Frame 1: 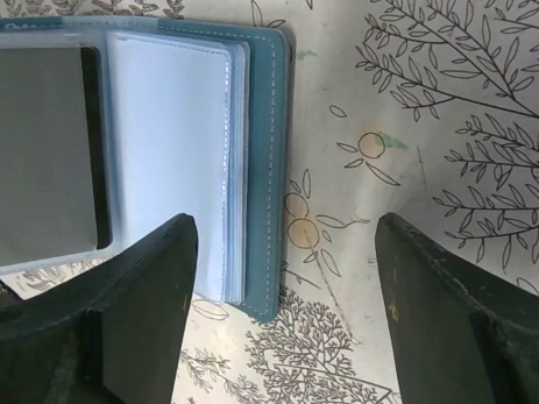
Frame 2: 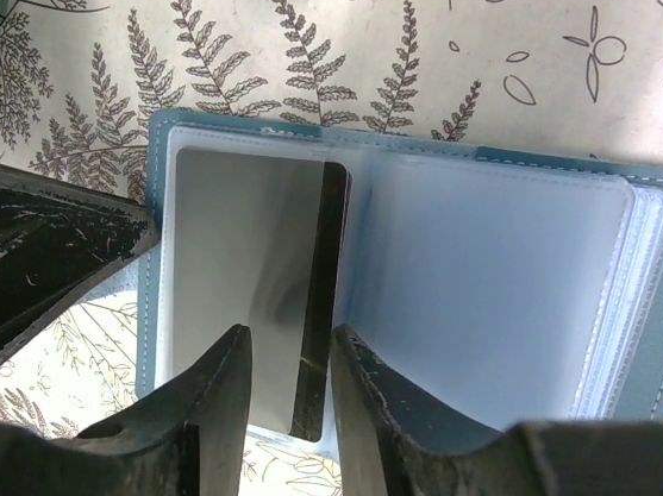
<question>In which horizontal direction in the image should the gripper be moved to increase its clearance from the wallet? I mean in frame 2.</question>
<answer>left</answer>
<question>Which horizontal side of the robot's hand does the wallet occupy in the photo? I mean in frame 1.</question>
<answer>left</answer>
